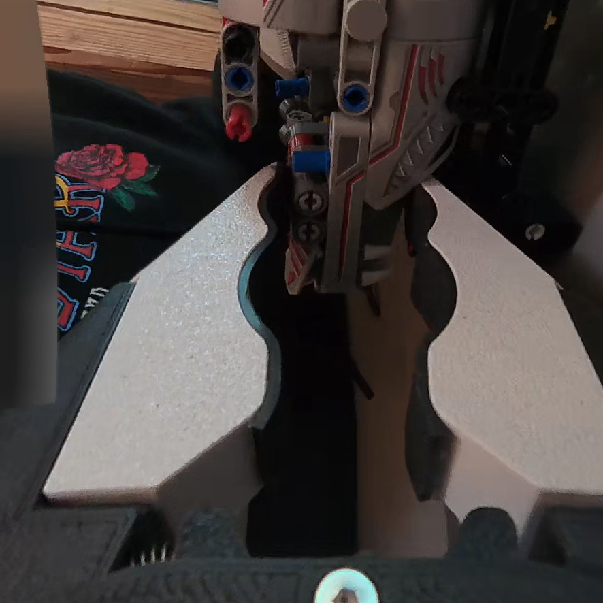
Input: Find the depth of the spot at pixel (53,431). [cm] Answer in JSON.
Output: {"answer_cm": 7.5}
Input: Checking: how far is the spot at pixel (325,550) from my camera right now (cm)? Answer in JSON.
Output: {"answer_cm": 30.2}
Input: In terms of distance from the camera, by what margin does the spot at pixel (320,512) exceed the spot at pixel (582,245) (cm)? Answer in JSON.
Output: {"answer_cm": 17.6}
